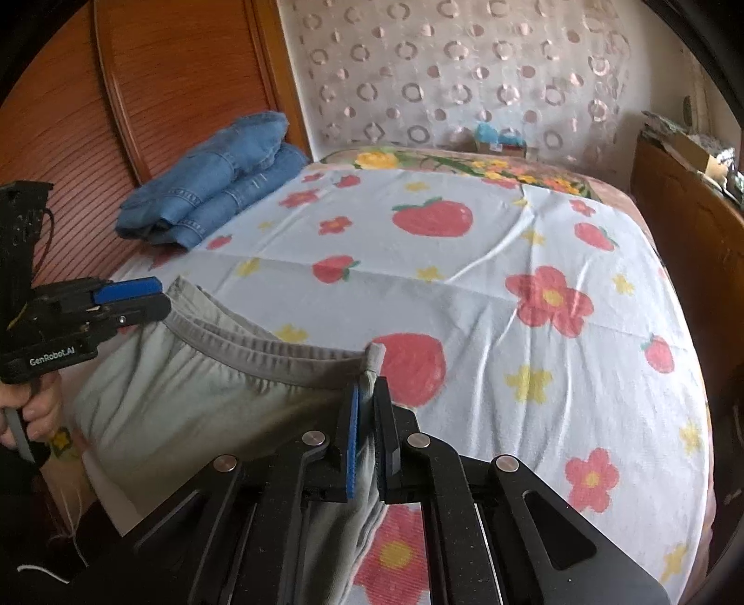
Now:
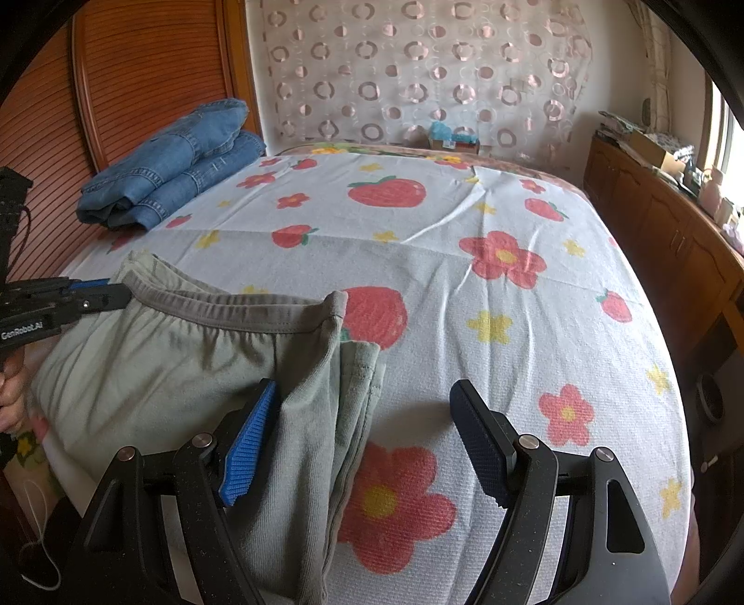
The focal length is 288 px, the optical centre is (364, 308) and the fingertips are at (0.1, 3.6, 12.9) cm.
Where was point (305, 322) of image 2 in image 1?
[341, 377]
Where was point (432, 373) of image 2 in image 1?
[464, 435]
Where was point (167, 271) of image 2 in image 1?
[205, 300]
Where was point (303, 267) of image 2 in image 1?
[344, 307]
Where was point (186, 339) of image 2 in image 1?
[227, 385]
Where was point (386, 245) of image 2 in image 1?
[429, 285]
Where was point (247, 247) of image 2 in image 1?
[287, 280]
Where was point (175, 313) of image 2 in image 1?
[213, 356]
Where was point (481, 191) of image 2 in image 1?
[529, 217]
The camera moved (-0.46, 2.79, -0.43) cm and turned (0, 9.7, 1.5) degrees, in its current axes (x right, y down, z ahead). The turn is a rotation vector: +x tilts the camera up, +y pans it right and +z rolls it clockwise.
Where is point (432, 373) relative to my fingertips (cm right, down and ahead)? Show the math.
Match in image 1: (464, 435)
Lens distortion: too large to triangulate
Depth ≈ 13.0 cm
Right of the camera ≈ 3.2 cm
Down from the camera ≈ 3.1 cm
From the fingertips = (right, down, depth) - fingertips = (3.2, 3.1, 13.0) - (0.1, 3.6, 12.9) = (3.1, -0.5, 0.1) cm
Is that point where the fingertips would close? maybe
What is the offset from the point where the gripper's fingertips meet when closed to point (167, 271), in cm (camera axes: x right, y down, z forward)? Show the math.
Match in image 1: (205, 300)
Lens distortion: too large to triangulate
Depth ≈ 18.2 cm
Right of the camera ≈ -15.2 cm
Down from the camera ≈ -2.9 cm
From the fingertips = (right, down, depth) - fingertips = (-15.2, -2.9, 18.2) - (0.1, 3.6, 12.9) = (-15.3, -6.5, 5.3) cm
Is that point where the fingertips would close? no
